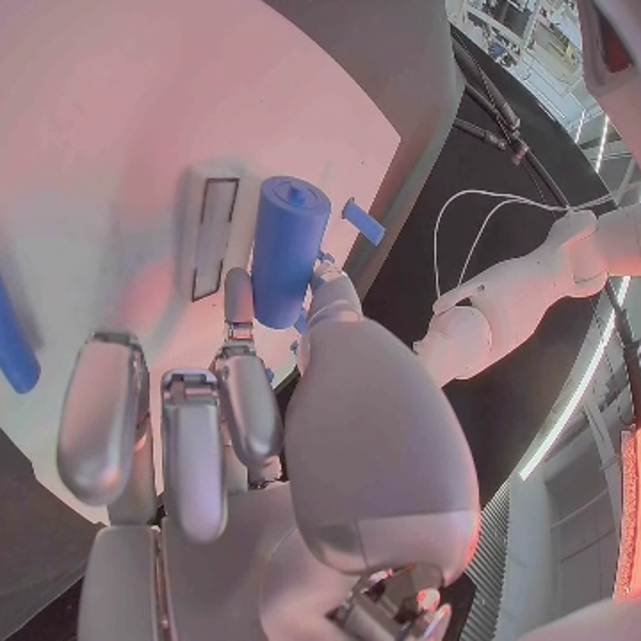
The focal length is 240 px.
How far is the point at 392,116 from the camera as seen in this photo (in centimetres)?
22.6

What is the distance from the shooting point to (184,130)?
0.076 metres

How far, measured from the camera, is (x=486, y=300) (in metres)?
0.330

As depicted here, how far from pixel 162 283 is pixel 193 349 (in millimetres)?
65

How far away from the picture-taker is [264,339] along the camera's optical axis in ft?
0.856

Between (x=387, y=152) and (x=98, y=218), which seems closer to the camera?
(x=98, y=218)

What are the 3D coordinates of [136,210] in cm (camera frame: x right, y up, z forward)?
(-7.2, 3.7, 7.5)

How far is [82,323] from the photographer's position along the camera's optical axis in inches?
2.81

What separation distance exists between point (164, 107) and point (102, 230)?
44 millimetres

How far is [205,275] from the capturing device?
0.118 meters

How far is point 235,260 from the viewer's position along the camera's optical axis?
0.433 ft

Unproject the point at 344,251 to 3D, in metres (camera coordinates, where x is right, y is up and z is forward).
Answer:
(0.033, 0.075, 0.325)

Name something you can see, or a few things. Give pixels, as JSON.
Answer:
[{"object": "cylinder", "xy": [287, 248]}]

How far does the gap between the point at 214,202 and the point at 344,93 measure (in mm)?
120

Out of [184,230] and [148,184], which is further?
[184,230]

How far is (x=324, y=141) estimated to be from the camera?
15.9 cm

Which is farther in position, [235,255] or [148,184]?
[235,255]

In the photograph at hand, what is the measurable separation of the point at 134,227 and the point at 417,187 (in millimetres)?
641
